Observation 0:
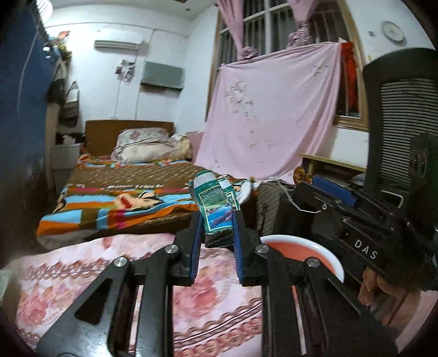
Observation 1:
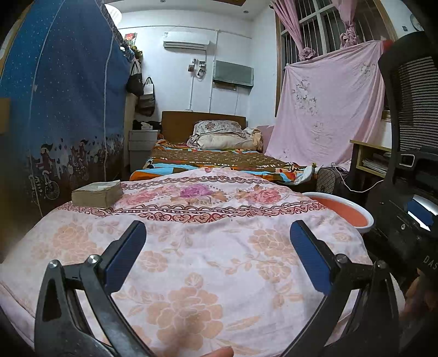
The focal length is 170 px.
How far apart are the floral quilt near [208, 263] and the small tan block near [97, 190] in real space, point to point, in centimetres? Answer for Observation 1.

about 25.9 centimeters

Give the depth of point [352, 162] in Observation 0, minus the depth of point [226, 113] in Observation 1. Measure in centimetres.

-200.0 centimeters

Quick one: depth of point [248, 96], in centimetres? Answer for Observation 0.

about 147.1 centimeters

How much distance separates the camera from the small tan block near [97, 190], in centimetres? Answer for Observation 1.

about 27.4 centimeters

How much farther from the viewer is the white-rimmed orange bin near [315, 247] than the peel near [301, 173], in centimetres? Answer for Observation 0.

about 23.8 centimeters

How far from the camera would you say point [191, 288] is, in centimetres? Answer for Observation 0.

about 22.0 centimeters

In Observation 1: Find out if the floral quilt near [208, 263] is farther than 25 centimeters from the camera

no

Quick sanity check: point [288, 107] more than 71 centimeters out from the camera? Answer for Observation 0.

yes

